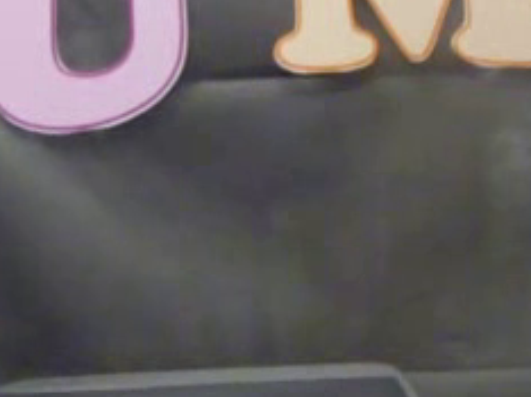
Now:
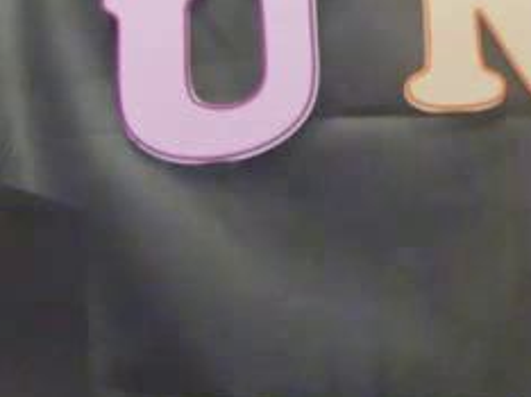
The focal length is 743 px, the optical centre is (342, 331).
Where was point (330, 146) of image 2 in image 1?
[198, 111]
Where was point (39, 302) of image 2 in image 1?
out of view
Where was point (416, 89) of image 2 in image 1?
[285, 51]
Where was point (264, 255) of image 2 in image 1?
[131, 225]
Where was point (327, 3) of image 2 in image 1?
out of view
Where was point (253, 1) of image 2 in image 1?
out of view
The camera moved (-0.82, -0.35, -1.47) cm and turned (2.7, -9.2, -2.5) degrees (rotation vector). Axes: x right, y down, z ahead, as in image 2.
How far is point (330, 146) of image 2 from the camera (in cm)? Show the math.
In image 1: (198, 111)
Lens distortion: too large to triangulate
Depth by eye ≈ 80.5 cm
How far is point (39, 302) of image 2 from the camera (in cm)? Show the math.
In image 1: out of view, so can't triangulate
Depth by eye ≈ 56.2 cm
